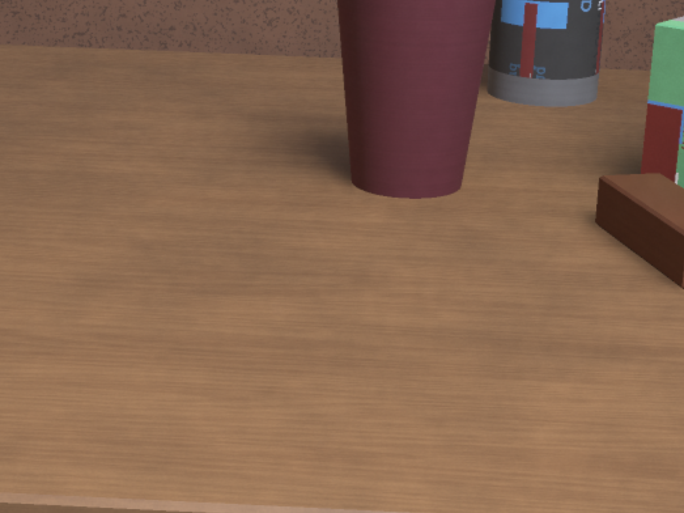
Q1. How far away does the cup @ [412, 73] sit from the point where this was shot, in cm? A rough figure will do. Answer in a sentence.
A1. The distance between the lens and the cup @ [412, 73] is 70 centimetres.

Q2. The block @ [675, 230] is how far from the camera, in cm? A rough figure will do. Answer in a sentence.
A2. The estimated depth of the block @ [675, 230] from the camera is 62 centimetres.

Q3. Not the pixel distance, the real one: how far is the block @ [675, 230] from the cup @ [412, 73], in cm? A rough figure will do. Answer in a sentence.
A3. A straight line from the block @ [675, 230] to the cup @ [412, 73] would be 14 centimetres long.

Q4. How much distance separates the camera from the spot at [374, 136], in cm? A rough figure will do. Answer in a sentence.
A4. In this image, the depth of the spot at [374, 136] is roughly 71 centimetres.

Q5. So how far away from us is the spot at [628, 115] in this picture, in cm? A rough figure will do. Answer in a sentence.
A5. The spot at [628, 115] has a depth from the camera of 88 centimetres.

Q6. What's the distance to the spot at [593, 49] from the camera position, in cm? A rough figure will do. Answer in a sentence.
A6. Along the camera's viewing axis, the spot at [593, 49] is 89 centimetres out.

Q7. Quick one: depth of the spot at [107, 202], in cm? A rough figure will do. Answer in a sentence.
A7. The image puts the spot at [107, 202] at a depth of 70 centimetres.

